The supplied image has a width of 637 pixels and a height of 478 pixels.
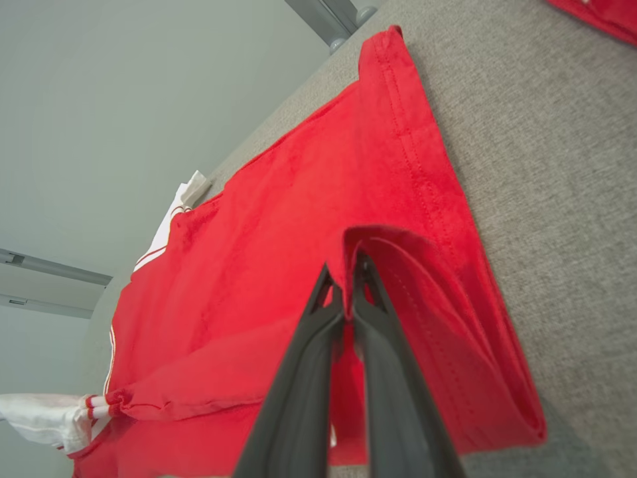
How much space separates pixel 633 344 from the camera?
0.084 meters

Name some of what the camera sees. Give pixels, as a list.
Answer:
- doubled red hem [417, 291]

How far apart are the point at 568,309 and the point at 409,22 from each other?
19.6 centimetres

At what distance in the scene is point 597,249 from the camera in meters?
0.095

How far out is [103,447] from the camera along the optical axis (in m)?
0.300

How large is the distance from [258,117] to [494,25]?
0.520 metres

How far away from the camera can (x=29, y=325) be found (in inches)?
32.66

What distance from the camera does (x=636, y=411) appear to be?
79 mm

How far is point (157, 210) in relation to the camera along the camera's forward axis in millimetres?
780

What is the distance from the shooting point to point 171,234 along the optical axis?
322 millimetres

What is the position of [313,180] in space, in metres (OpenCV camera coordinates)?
(-0.003, -0.037, 0.206)

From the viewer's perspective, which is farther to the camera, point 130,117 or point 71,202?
point 71,202

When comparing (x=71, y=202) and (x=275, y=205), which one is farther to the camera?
(x=71, y=202)

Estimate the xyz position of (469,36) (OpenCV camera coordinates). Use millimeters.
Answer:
(77, -103, 160)

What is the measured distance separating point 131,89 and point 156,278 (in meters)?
0.385

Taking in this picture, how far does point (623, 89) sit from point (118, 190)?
0.814m

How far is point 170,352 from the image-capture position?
10.07 inches

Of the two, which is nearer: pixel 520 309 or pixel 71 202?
pixel 520 309
